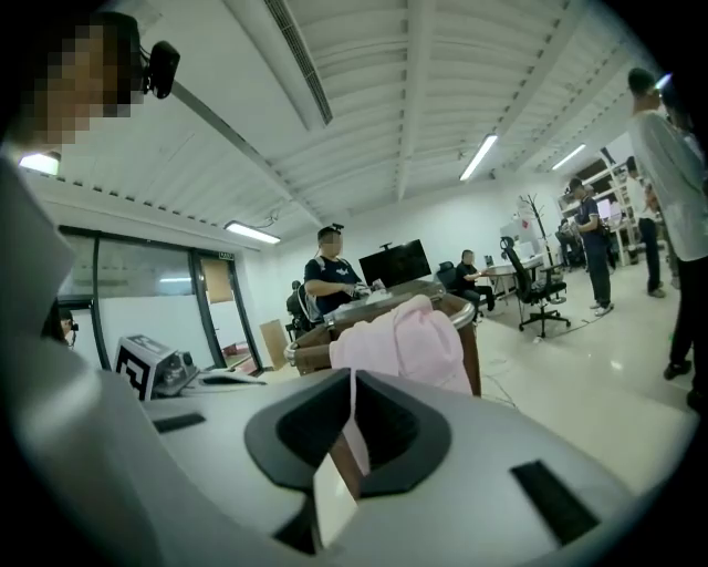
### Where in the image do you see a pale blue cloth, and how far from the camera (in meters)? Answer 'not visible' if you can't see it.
not visible

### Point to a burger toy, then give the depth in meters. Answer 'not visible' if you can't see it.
not visible

